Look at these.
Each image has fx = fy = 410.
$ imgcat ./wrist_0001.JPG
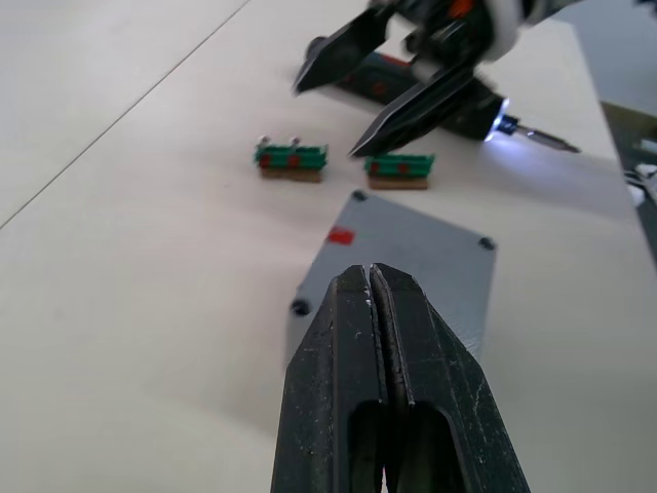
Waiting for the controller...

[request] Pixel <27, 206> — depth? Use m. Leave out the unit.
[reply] 0.221
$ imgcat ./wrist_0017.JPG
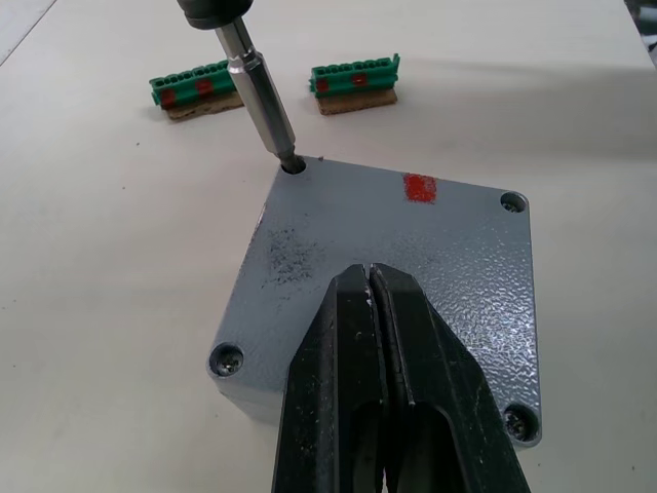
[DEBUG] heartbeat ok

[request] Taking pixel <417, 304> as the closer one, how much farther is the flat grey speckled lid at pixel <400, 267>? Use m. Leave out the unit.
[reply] 0.022
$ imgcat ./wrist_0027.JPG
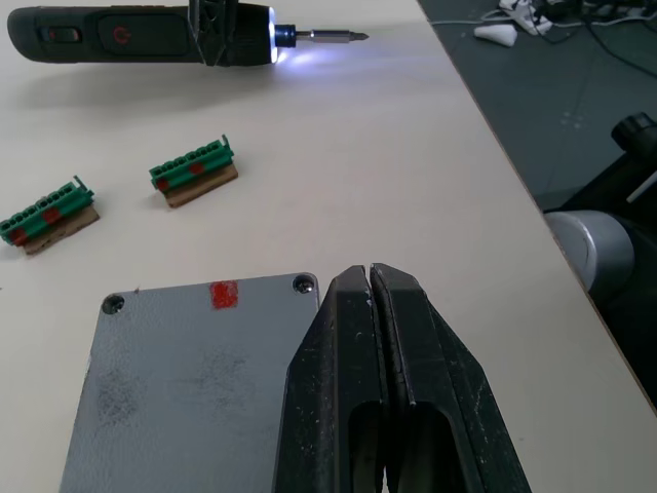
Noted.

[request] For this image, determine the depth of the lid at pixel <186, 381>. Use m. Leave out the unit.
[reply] 0.117
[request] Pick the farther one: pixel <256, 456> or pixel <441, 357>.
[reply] pixel <256, 456>
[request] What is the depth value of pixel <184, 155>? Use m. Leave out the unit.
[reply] 0.217
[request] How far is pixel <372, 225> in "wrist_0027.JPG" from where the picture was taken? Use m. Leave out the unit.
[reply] 0.205
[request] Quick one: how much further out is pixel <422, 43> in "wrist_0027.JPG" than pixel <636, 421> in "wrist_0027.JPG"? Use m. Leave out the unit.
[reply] 0.134
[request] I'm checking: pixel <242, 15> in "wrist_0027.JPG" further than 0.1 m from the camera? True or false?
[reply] true
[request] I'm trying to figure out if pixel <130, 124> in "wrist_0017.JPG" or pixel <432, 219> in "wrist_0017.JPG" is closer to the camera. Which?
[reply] pixel <432, 219> in "wrist_0017.JPG"
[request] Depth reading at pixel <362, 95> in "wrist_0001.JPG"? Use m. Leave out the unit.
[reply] 0.317
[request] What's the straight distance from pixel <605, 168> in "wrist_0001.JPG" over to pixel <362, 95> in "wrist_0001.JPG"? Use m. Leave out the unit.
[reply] 0.203
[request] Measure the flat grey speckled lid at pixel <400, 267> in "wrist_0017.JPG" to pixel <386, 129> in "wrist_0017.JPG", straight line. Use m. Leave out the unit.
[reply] 0.119
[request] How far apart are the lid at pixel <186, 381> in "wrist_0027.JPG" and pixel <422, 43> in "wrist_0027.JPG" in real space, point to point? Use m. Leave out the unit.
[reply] 0.274
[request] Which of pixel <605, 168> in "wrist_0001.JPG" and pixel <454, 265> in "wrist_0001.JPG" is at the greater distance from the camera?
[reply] pixel <605, 168> in "wrist_0001.JPG"
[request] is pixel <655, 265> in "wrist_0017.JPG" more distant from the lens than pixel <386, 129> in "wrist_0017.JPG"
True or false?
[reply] false
